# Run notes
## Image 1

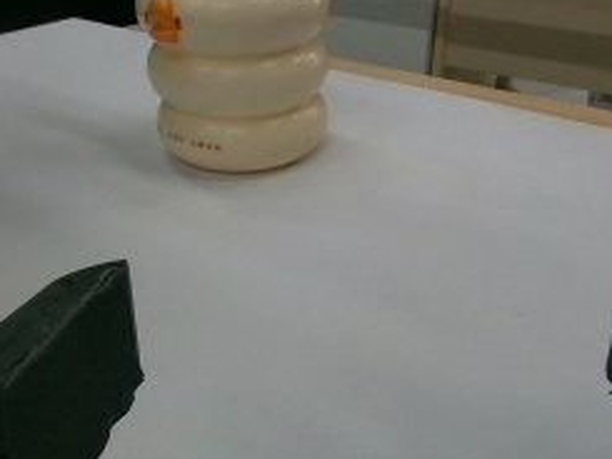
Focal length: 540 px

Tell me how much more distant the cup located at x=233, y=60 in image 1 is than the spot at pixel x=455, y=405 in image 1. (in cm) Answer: About 10.6 cm
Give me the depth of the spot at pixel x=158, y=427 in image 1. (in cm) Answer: About 16.9 cm
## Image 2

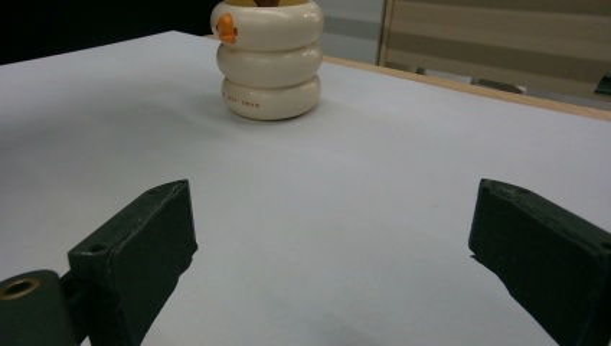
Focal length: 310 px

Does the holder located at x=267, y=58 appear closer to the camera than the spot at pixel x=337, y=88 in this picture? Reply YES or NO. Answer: YES
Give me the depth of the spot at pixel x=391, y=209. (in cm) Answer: About 20.4 cm
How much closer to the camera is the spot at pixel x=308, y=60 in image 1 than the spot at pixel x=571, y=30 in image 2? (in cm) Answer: 75.1 cm
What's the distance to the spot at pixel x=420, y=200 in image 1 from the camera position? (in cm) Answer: About 28.5 cm
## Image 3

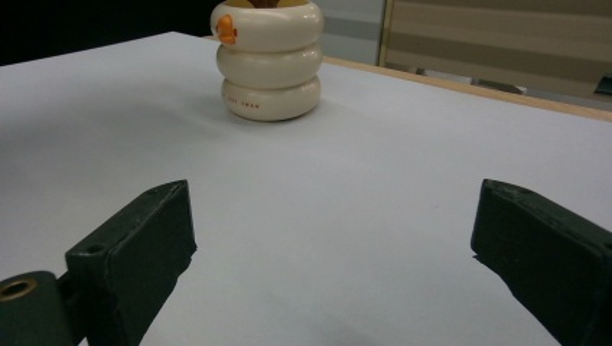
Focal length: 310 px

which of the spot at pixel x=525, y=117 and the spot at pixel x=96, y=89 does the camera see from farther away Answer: The spot at pixel x=96, y=89
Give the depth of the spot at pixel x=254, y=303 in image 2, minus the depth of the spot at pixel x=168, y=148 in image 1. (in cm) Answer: -17.0 cm
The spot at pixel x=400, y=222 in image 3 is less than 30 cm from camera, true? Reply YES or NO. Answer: YES
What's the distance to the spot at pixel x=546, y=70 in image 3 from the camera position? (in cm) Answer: About 114.0 cm
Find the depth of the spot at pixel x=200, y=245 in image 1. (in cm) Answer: About 25.3 cm
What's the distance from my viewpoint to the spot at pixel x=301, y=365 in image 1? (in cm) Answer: About 18.9 cm
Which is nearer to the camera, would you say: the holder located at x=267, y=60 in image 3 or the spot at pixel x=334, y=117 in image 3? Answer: The holder located at x=267, y=60 in image 3
